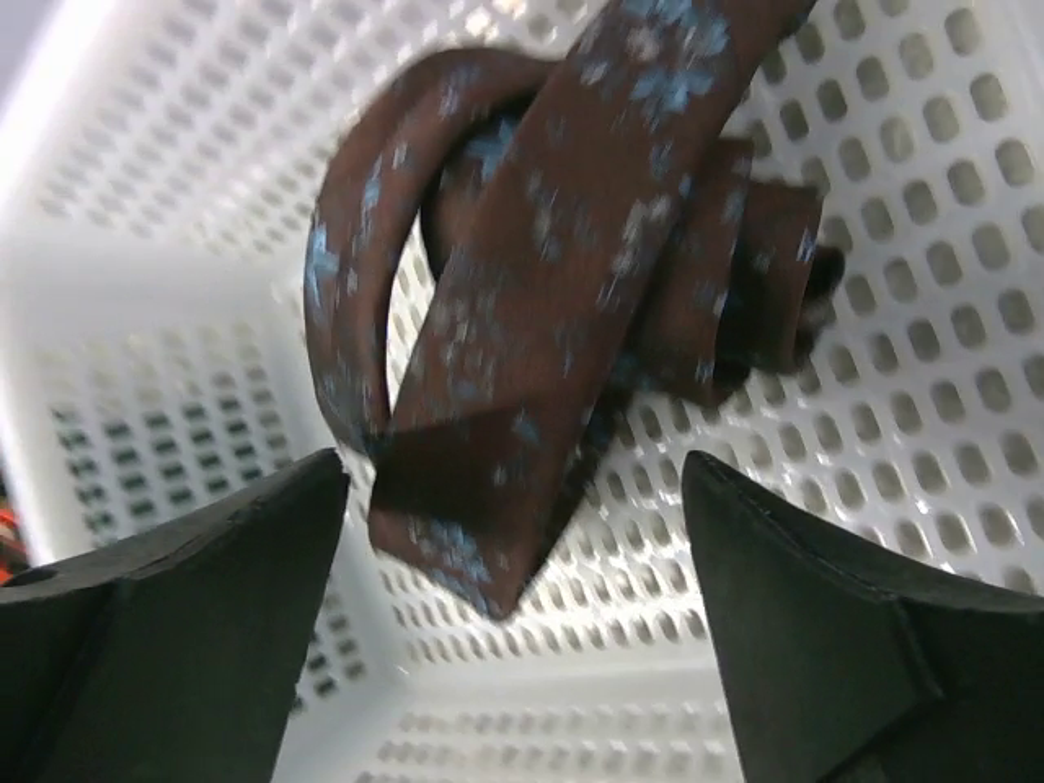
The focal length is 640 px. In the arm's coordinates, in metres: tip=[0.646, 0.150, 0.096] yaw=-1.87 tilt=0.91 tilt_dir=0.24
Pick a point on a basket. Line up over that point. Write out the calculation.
Basket: at (172, 129)
Going straight down, the gripper lands at: (511, 467)
Error right in the picture: about -0.110 m
Error up in the picture: about 0.089 m
Picture right, in the arm's axes = (cos(yaw), sin(yaw)) = (cos(-1.87), sin(-1.87)) = (-0.295, -0.956)
Picture up, in the arm's axes = (-sin(yaw), cos(yaw)) = (0.956, -0.295)
Move = error right * picture right + error up * picture up = -0.110 * (-0.295, -0.956) + 0.089 * (0.956, -0.295) = (0.118, 0.079) m
New position = tip + move = (0.646, 0.150) + (0.118, 0.079) = (0.764, 0.229) m
Length of the move = sqrt(0.118^2 + 0.079^2) = 0.142 m
Lined up already (within 0.02 m)? 0.142 >= 0.02, so no
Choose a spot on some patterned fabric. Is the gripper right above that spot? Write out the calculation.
Patterned fabric: at (610, 256)
Going straight down, the gripper lands at: (511, 467)
Error right in the picture: about 0.032 m
Error up in the picture: about 0.046 m
Picture right, in the arm's axes = (cos(yaw), sin(yaw)) = (cos(-1.87), sin(-1.87)) = (-0.295, -0.956)
Picture up, in the arm's axes = (-sin(yaw), cos(yaw)) = (0.956, -0.295)
Move = error right * picture right + error up * picture up = 0.032 * (-0.295, -0.956) + 0.046 * (0.956, -0.295) = (0.035, -0.044) m
New position = tip + move = (0.646, 0.150) + (0.035, -0.044) = (0.681, 0.106) m
Length of the move = sqrt(0.035^2 + (-0.044)^2) = 0.056 m
Lined up (within 0.02 m)? 0.056 >= 0.02, so no
